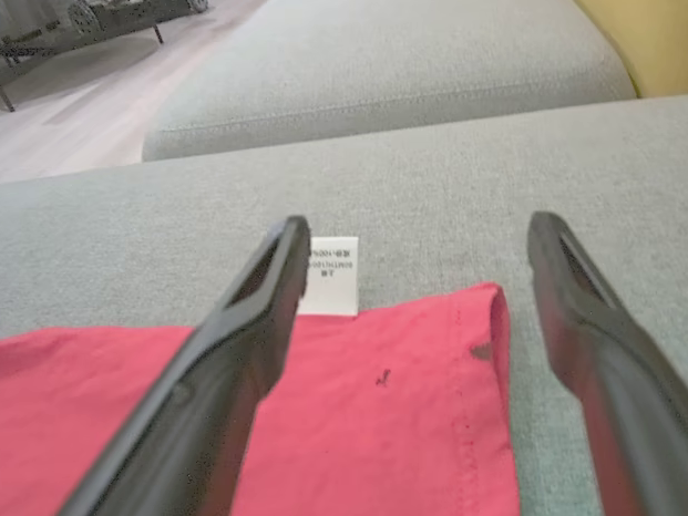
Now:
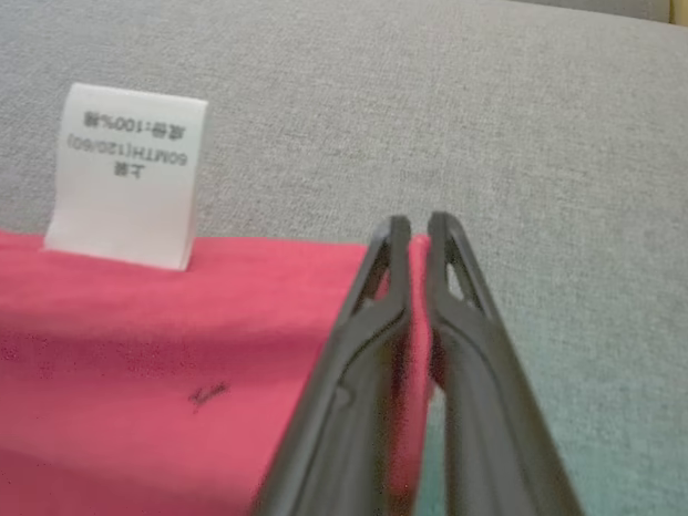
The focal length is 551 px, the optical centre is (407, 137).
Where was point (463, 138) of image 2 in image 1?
[482, 224]
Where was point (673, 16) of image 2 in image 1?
[638, 93]
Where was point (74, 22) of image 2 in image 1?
[143, 218]
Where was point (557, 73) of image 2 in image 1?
[548, 158]
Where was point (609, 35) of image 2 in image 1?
[584, 120]
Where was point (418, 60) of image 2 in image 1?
[430, 176]
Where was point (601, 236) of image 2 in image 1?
[616, 268]
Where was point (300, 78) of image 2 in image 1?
[337, 213]
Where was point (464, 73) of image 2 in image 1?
[471, 177]
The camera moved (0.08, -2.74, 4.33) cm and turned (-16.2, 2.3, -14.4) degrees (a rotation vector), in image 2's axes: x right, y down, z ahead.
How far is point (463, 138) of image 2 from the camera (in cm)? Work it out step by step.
Match in image 1: (482, 224)
Lens distortion: small
With the camera's turn undone = (482, 224) rotated by (16.2, -2.3, 14.4) degrees = (455, 82)
Parallax in y = 82 - 138 = -56 px
Pixels from centre = 82 - 137 = -55 px
Depth = (focal length * move down - pixels from centre * move ahead) / parallax = (551 * (-2.74) - (-55) * 4.33) / (-56) = (-1509.74 - (-238.15)) / (-56) = -1271.59 / (-56) = 22.7 cm
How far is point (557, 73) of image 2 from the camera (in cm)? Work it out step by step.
Match in image 1: (548, 158)
Lens distortion: small
With the camera's turn undone = (548, 158) rotated by (16.2, -2.3, 14.4) degrees = (537, 34)
Parallax in y = 34 - 73 = -39 px
Pixels from centre = 34 - 137 = -103 px
Depth = (focal length * move down - pixels from centre * move ahead) / parallax = (551 * (-2.74) - (-103) * 4.33) / (-39) = (-1509.74 - (-445.99)) / (-39) = -1063.75 / (-39) = 27.3 cm
